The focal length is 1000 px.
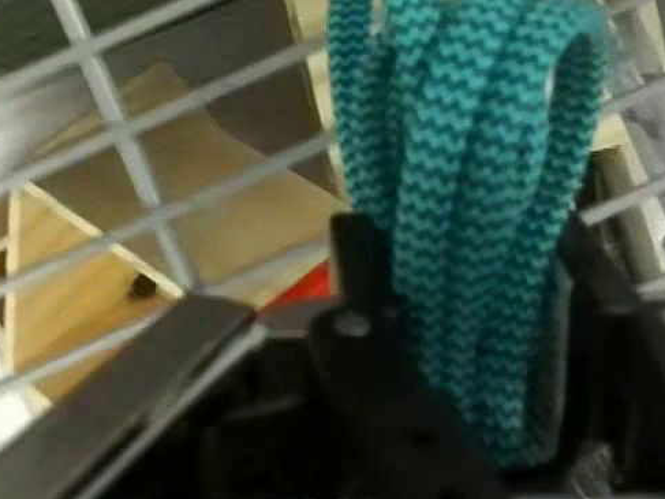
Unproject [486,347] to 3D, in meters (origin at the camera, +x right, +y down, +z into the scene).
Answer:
(0.023, 0.014, 0.150)

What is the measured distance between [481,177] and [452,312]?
20mm

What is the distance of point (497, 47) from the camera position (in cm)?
13.9

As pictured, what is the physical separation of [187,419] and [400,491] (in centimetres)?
2.8

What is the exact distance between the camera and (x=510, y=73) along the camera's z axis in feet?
0.456

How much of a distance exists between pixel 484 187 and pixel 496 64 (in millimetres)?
17

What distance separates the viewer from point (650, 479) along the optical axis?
11.0 cm

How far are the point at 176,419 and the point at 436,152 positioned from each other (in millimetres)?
54

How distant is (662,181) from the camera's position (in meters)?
0.250

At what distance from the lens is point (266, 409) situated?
116 mm

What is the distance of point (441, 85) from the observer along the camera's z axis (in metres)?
0.138

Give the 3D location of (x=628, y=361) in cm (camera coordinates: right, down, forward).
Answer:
(3.6, 1.3, 12.4)

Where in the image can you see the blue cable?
(471,107)

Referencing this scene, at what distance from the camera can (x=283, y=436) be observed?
0.119m

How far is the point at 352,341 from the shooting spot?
12.4cm
